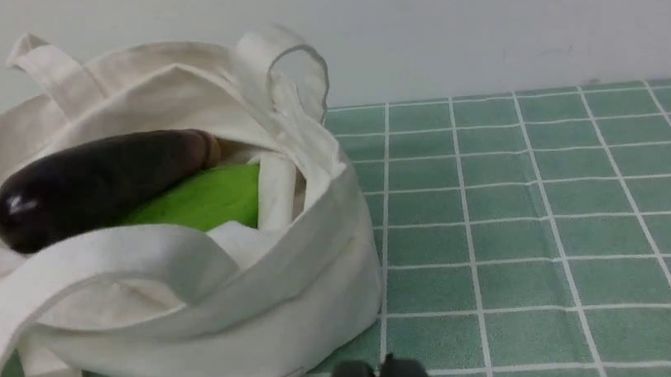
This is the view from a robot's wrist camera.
Input: Let me know the depth of the spot at <544, 264>. Measure in cm. A rough figure will do.
Output: 41 centimeters
Input: distance from camera to the bag located at <271, 282>? Measure in cm. A rough figure will do.
Output: 30 centimeters
Input: Is the spot at <263, 263> out past 70 centimeters from the camera? Yes or no?
Output: no
Input: Which is more close to camera, the spot at <182, 212> or the spot at <315, 100>?
Output: the spot at <182, 212>
Input: From the camera, how far is the spot at <331, 98>? Measure in cm. A rough figure will do.
Output: 63 centimeters
Input: How far would I have to move to get from the spot at <182, 212> to the spot at <263, 263> in a straight line? Measure in cm. A rough figure will do.
Output: 12 centimeters
Input: Is the spot at <485, 235> less than 70 centimeters away from where the picture was taken? Yes or no?
Output: yes
Input: how far apart the bag located at <271, 282> and the spot at <485, 235>
Measure in cm. A rough figure will do.
Output: 18 centimeters
